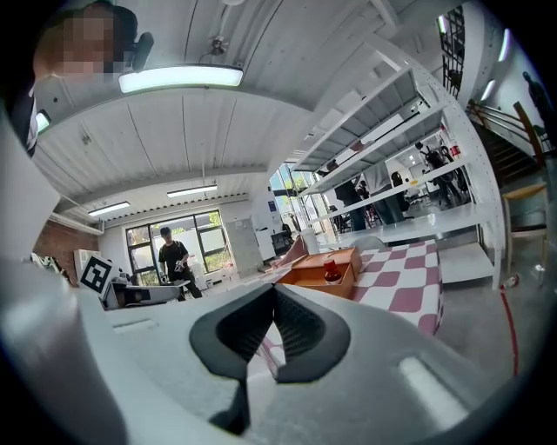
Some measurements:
> Which sits closer to the camera, point column 204, row 172 or point column 343, row 271, in this frame?
Point column 343, row 271, I think.
> What's the extra depth of point column 194, row 190 beyond the box seen at column 305, row 279? A rough figure will do.
It's 2.2m farther away.
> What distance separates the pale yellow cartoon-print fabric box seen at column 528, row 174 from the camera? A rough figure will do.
I don't see any pale yellow cartoon-print fabric box in this image.
> Camera distance of point column 182, row 160? A rough figure will do.
Estimated at 2.1m.
